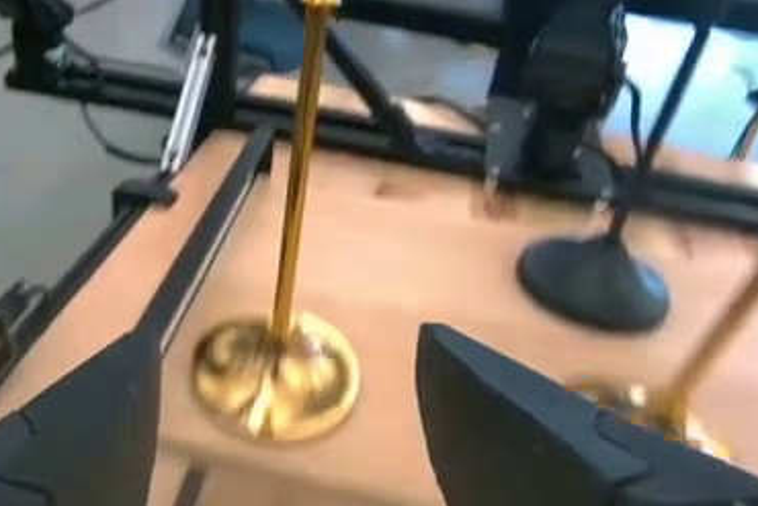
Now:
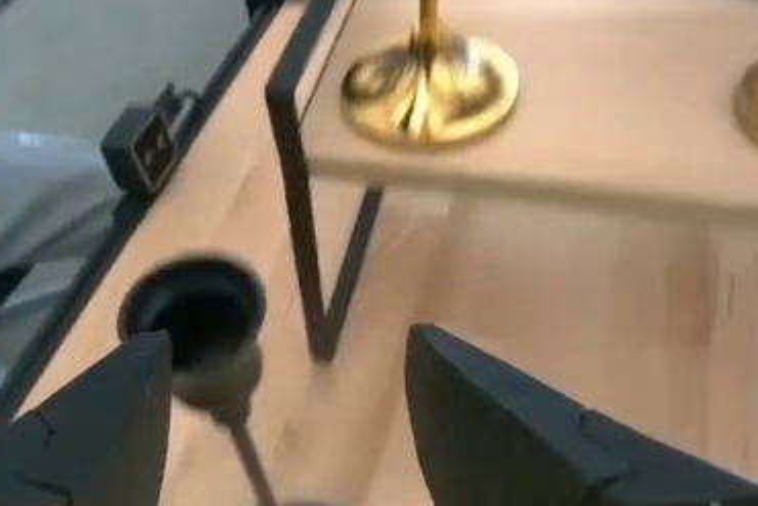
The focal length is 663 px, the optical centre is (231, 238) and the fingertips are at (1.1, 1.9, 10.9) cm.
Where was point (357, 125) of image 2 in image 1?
[202, 397]
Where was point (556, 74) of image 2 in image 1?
[392, 374]
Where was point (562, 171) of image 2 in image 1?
[395, 484]
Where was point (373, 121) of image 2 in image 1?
[217, 396]
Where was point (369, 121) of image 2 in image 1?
[213, 394]
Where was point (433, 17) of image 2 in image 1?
[286, 316]
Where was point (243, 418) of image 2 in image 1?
out of view
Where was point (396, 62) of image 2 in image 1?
[246, 340]
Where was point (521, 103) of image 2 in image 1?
[358, 408]
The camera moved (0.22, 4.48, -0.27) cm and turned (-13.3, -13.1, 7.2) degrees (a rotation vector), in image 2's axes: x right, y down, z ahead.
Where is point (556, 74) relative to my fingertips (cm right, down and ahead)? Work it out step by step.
Same point in image 1: (392, 374)
Lens distortion: small
Without the rotation = (392, 374) rotated by (13.3, 13.1, -7.2) degrees = (568, 190)
Shift in y = 190 - 74 = 116 px
Pixels from centre = 190 - 238 = -48 px
Depth = (focal length * move down - pixels from centre * move ahead) / shift = (663 * 4.48 - (-48) * (-0.27)) / 116 = (2970.24 - 12.96) / 116 = 2957.28 / 116 = 25.5 cm
Right of the camera = (x - centre x) * depth / focal length = (556 - 231) * 25.5 / 663 = 12.5 cm
Down from the camera = (y - centre y) * depth / focal length = (74 - 238) * 25.5 / 663 = -6.3 cm
From the fingertips = (right, down, depth) - fingertips = (12.5, -6.3, 25.5) - (1.1, 1.9, 10.9) = (11.4, -8.2, 14.6) cm
Would the fingertips close on that exact spot? no
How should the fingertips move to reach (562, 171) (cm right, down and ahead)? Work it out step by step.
Same point in image 1: (395, 484)
Lens distortion: small
Without the rotation = (395, 484) rotated by (13.3, 13.1, -7.2) degrees = (576, 301)
Shift in y = 301 - 171 = 130 px
Pixels from centre = 301 - 238 = 63 px
Depth = (focal length * move down - pixels from centre * move ahead) / shift = (663 * 4.48 - 63 * (-0.27)) / 130 = (2970.24 - (-17.01)) / 130 = 2987.25 / 130 = 23.0 cm
Right of the camera = (x - centre x) * depth / focal length = (562 - 231) * 23.0 / 663 = 11.5 cm
Down from the camera = (y - centre y) * depth / focal length = (171 - 238) * 23.0 / 663 = -2.3 cm
From the fingertips = (right, down, depth) - fingertips = (11.5, -2.3, 23.0) - (1.1, 1.9, 10.9) = (10.4, -4.2, 12.1) cm
Would the fingertips close on that exact spot? no
